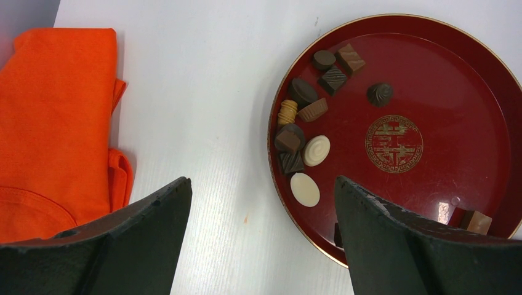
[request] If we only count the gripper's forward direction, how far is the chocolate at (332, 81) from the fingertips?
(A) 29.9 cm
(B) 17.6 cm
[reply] (B) 17.6 cm
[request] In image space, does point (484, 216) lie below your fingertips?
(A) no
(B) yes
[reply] (B) yes
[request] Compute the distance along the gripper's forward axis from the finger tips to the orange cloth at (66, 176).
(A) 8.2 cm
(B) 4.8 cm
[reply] (A) 8.2 cm
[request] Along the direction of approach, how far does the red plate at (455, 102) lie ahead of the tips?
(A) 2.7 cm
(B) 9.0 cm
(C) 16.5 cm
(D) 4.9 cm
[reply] (C) 16.5 cm
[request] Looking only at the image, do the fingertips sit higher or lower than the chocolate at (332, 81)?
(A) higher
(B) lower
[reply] (B) lower
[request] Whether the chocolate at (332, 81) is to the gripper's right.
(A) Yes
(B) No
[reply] (A) Yes
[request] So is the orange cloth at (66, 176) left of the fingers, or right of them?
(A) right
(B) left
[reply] (B) left
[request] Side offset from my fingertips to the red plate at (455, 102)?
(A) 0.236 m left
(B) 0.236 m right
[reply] (B) 0.236 m right
